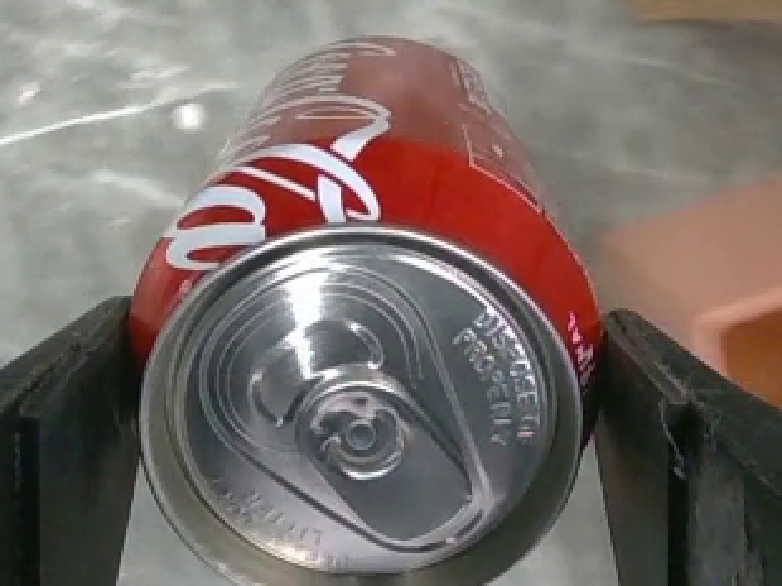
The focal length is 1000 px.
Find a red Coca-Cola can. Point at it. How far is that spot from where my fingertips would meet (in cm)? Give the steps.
Where the fingertips would meet: pixel (394, 315), depth: about 14.9 cm
Red Coca-Cola can: pixel (364, 324), depth: about 11.7 cm
Ahead = object depth - fingertip depth = 11.7 - 14.9 = -3.2 cm
Right of the fingertips: about -0.3 cm
Down from the fingertips: about -0.2 cm
Straight-line distance = sqrt(ahead^2 + right^2 + down^2) = sqrt((-3.2)^2 + (-0.3)^2 + (-0.2)^2) = 3.2 cm
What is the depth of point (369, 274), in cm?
11.6
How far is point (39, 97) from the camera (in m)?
0.29
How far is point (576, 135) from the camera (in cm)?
31.7
